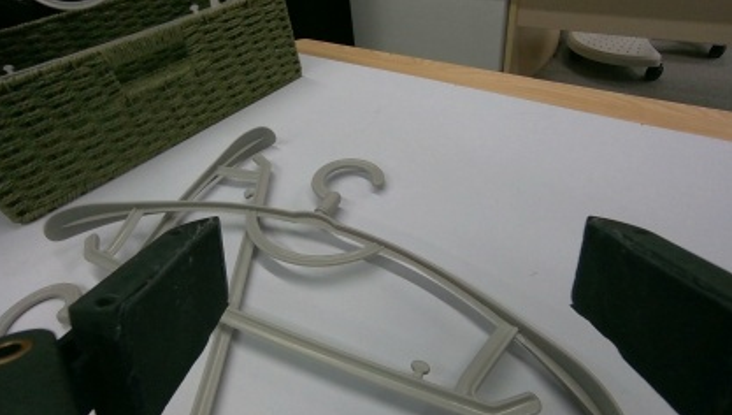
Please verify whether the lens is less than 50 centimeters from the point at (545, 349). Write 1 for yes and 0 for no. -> 1
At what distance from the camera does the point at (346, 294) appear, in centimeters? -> 26.2 centimeters
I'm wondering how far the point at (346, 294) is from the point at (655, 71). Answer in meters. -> 1.863 meters
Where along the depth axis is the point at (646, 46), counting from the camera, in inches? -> 61.4 inches
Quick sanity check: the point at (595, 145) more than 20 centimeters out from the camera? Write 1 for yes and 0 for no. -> 1
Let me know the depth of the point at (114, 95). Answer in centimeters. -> 38.5 centimeters
